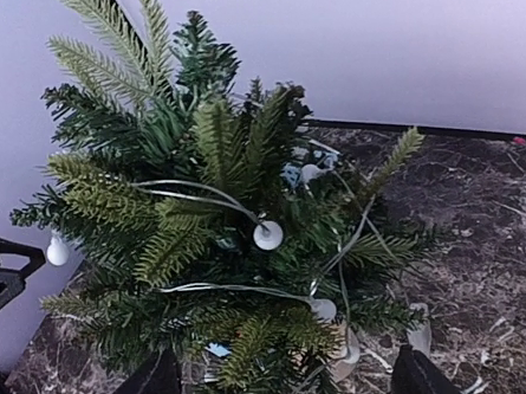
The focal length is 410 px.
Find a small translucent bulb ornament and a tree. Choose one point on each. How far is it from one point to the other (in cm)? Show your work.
Small translucent bulb ornament: pixel (267, 234), depth ≈ 20.9 cm
Tree: pixel (170, 169), depth ≈ 20.7 cm
Offset across the image ≈ 6.1 cm
Depth offset = 20.9 − 20.7 = 0.2 cm
Distance = √(offset across the image² + depth offset²) = √(6.1² + 0.2²) = 6.1 cm
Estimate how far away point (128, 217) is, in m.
0.17
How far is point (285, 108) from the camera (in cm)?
19.6
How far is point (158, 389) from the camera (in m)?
0.08
